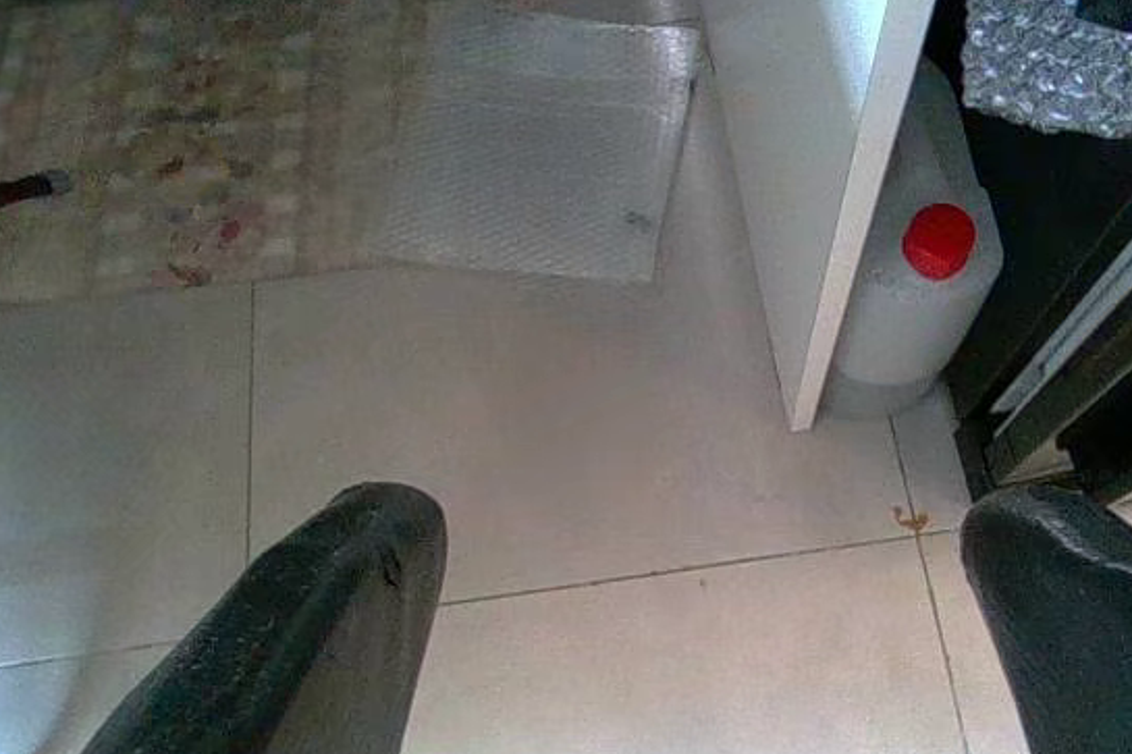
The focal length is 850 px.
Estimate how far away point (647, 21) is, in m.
0.857
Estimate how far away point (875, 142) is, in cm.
36.0
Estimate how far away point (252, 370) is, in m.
0.778
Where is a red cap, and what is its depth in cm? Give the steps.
Position in the image: (937, 239)
Edges: (922, 274), (956, 206)
Size in the image = sqrt((956 - 922)^2 + (274 - 206)^2) = 76 px
Physical size ≈ 4.4 cm
Distance = focal length * physical size / size in the image = 850 * 4.4 / 76 = 49.2 cm
